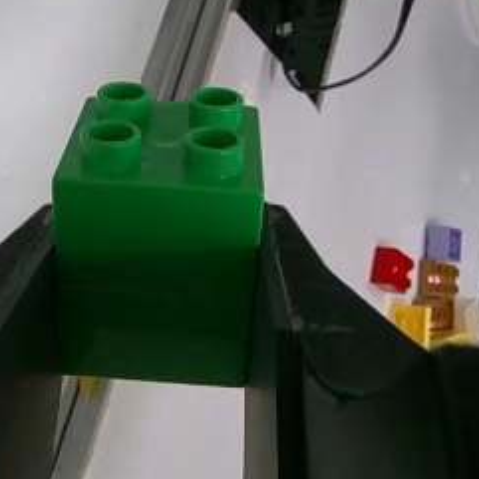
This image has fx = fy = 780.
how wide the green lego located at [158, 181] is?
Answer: Maybe 0.031 meters.
